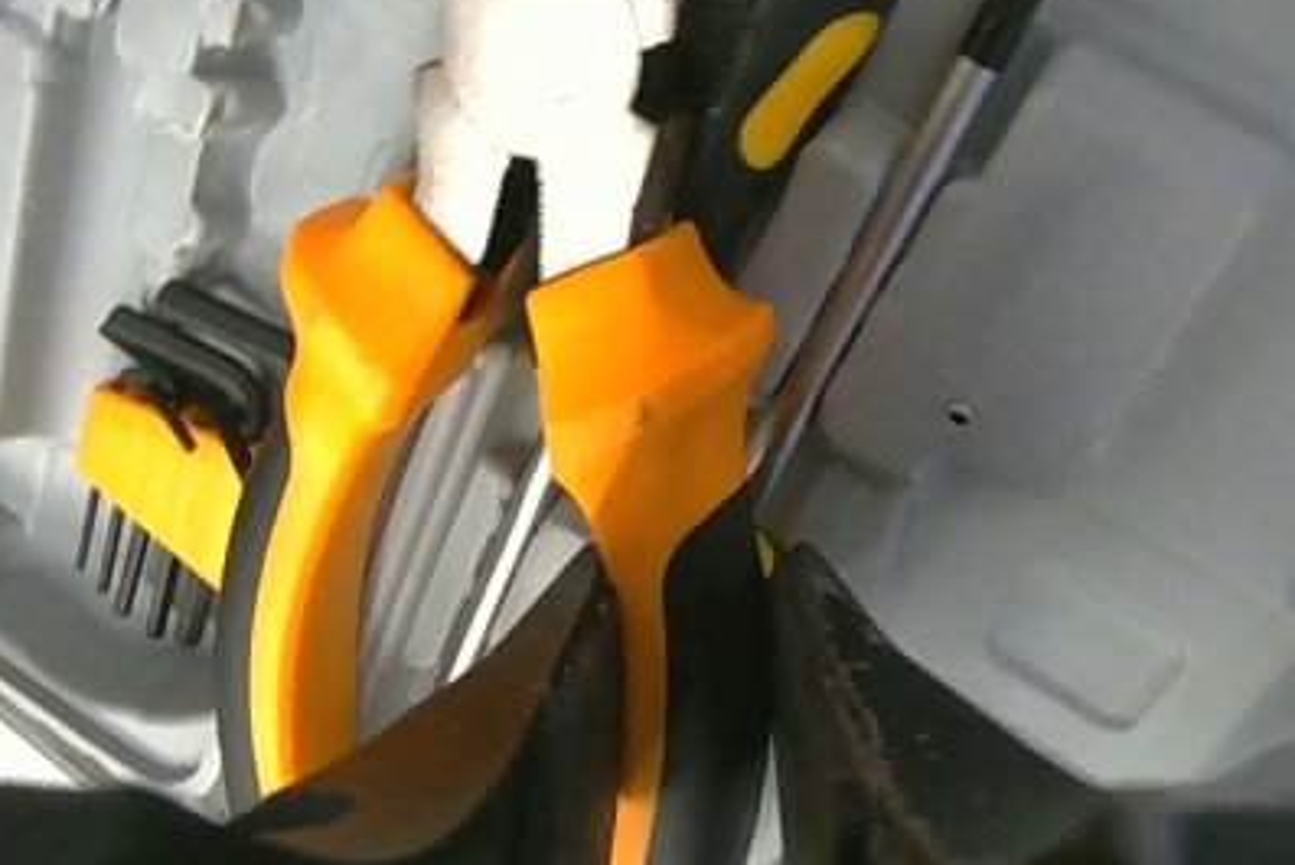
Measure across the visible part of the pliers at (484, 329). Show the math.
True size ≈ 4.8 cm
Edge pixels: (294, 328), (770, 332)
Size in the image = √((770 − 294)² + (332 − 328)²) = 476 px
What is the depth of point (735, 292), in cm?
12.5
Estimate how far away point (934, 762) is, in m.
0.082
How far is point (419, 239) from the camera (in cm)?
12.5
